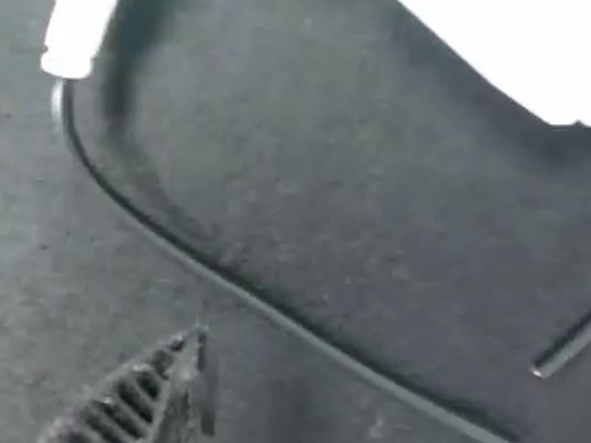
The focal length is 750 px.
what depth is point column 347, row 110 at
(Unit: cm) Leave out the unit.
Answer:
15.0
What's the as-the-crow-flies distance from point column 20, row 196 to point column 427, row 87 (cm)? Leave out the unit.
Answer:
8.5
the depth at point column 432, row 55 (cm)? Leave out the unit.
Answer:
14.8
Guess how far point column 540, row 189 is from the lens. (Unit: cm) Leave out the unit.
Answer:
15.5
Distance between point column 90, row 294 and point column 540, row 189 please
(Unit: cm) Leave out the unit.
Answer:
9.6
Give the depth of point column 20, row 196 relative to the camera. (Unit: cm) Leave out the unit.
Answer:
15.4
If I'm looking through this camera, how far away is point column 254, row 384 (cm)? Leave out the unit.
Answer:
16.6
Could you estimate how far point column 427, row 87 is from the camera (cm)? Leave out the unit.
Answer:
14.9
